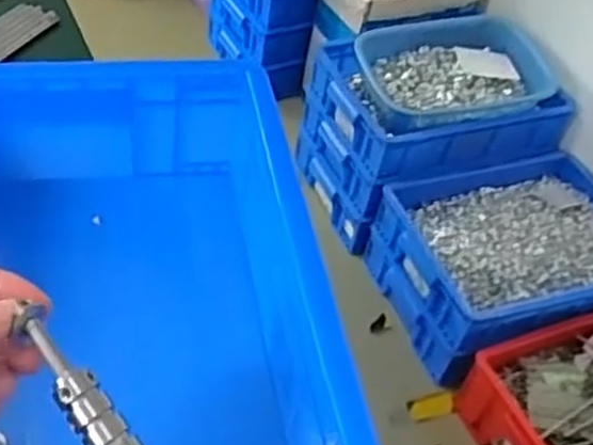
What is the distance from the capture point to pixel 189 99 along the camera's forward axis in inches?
22.74

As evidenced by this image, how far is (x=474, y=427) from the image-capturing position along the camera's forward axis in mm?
1401

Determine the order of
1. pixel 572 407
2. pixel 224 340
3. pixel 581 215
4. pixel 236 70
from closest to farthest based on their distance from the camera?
1. pixel 224 340
2. pixel 236 70
3. pixel 572 407
4. pixel 581 215

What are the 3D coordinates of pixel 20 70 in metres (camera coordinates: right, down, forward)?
(-0.199, -0.109, 0.530)

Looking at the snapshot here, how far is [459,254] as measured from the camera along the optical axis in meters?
1.439

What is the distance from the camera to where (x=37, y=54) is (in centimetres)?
73.0

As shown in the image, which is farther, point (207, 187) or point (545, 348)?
point (545, 348)

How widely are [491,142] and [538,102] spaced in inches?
4.99

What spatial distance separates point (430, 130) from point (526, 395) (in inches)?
19.41

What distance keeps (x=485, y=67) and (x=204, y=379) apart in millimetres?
1322

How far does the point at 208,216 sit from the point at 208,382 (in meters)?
0.146

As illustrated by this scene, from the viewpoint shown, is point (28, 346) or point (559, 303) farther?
point (559, 303)

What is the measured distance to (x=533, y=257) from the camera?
149.1 cm

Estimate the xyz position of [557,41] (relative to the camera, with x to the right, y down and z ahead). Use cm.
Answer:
(55.9, -40.1, 179.5)

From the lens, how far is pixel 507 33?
166.9 cm

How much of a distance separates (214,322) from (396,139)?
1031 mm

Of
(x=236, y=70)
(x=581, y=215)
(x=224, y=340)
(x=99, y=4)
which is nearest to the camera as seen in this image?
(x=224, y=340)

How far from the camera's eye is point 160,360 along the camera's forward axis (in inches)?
19.74

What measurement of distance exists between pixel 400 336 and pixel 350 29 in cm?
64.1

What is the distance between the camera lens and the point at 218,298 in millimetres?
538

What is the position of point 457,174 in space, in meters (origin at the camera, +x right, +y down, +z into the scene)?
(0.306, -0.097, 1.593)

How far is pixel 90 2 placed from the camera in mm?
2331

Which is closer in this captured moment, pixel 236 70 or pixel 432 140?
pixel 236 70
